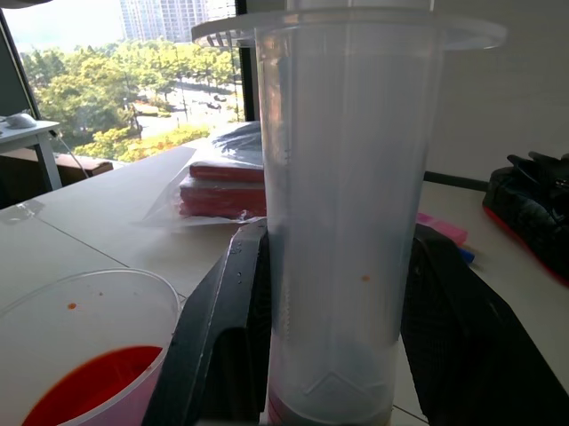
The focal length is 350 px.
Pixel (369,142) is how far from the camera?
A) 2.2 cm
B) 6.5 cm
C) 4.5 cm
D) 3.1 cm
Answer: B
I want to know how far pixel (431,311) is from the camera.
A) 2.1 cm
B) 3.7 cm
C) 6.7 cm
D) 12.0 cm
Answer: C
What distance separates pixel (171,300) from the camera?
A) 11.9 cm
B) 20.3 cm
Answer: B
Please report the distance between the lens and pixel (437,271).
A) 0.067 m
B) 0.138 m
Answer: A
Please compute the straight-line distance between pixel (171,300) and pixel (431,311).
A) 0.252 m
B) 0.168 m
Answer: B
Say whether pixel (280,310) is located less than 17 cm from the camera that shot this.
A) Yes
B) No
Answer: A
